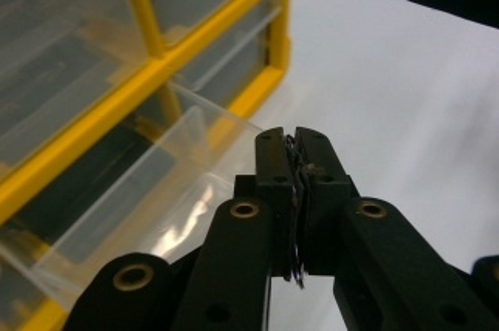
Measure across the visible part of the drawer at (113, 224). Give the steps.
True size: about 11.9 cm
Edge pixels: (42, 284), (241, 119)
Size in pixels = sqrt((241 - 42)^2 + (284 - 119)^2) = 259 px
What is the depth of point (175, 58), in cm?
19.6
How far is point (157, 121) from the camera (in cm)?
25.9
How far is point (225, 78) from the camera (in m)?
0.260
